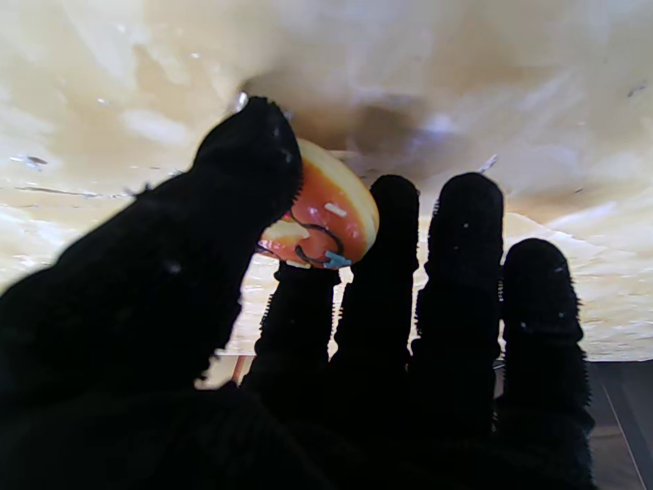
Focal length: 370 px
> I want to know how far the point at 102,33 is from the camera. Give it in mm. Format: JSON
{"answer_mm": 83}
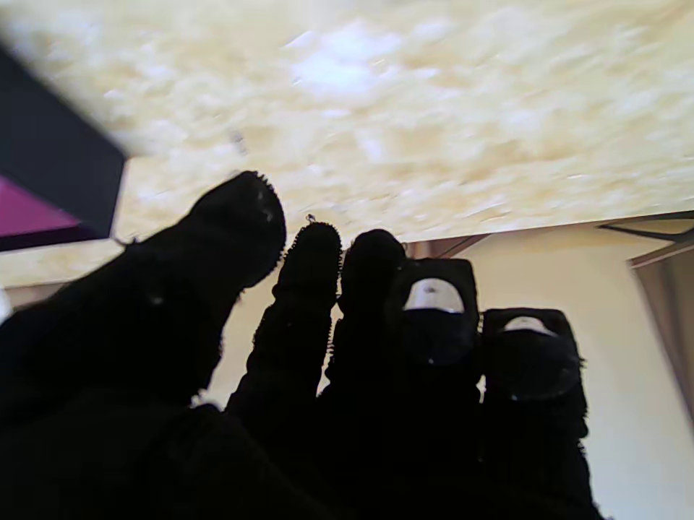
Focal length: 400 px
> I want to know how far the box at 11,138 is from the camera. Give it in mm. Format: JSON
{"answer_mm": 217}
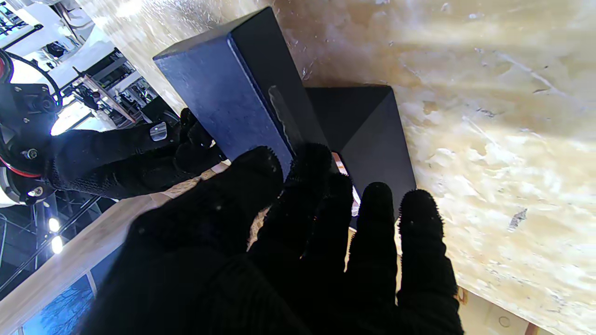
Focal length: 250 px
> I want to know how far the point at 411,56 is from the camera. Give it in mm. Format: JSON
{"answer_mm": 170}
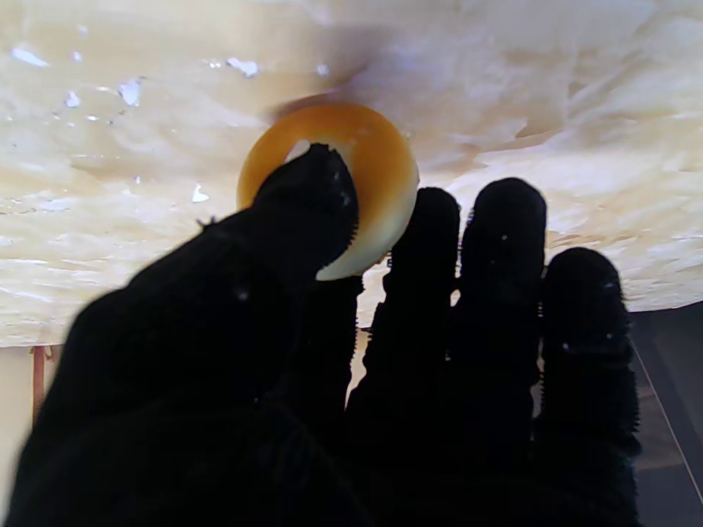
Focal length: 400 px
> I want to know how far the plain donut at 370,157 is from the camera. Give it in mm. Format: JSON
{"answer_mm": 105}
